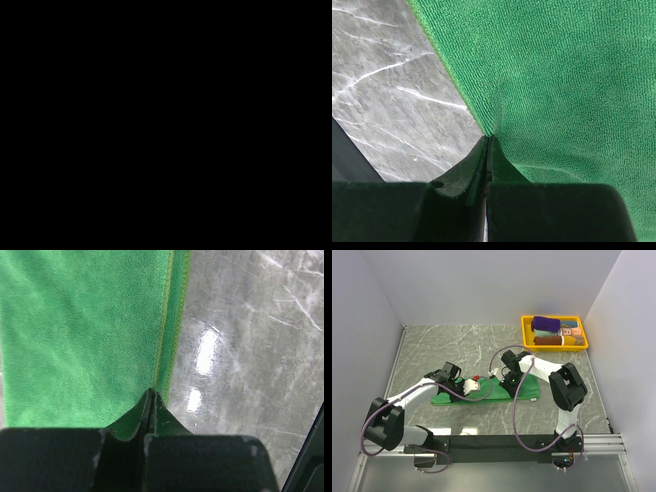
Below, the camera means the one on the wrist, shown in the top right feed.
distance from camera to the bright green towel seen at [587, 62]? Roughly is fine. Approx. 12 cm.
The bright green towel seen at [587, 62] from the spot at pixel [621, 130], distance? Roughly is fine. Approx. 5 cm.
I want to know how far the spot at pixel [375, 154] is from the camera. Roughly is fine. Approx. 25 cm.
Between the spot at pixel [393, 120] and the spot at pixel [485, 78], which is at greater depth? The spot at pixel [393, 120].
Could you check if the spot at pixel [621, 130] is closer to the camera than 27 cm? (yes/no) Yes.
